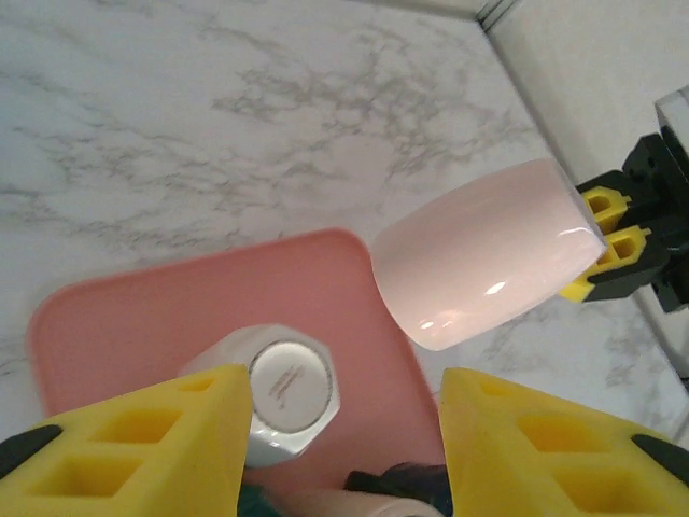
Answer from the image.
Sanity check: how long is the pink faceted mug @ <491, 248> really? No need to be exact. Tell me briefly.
About 11 centimeters, I think.

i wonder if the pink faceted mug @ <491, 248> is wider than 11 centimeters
No

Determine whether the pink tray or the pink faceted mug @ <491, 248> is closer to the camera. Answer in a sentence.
The nearer one is the pink faceted mug.

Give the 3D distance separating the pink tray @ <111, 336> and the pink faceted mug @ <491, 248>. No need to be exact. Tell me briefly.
Estimated: 24 centimeters.

